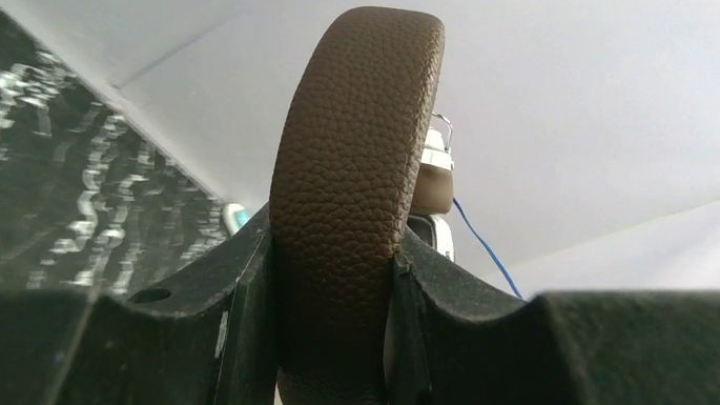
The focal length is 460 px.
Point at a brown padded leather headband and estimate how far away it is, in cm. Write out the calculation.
Pixel: (349, 154)
Edges: (270, 196), (406, 218)
Size in pixels = √((406 − 270)² + (218 − 196)²) = 138 px
Physical size ≈ 3.1 cm
Distance from the camera = focal length × physical size / size in pixels = 460 × 3.1 / 138 = 10.3 cm
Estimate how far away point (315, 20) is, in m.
0.629
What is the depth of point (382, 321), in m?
0.101
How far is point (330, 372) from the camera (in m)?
0.105
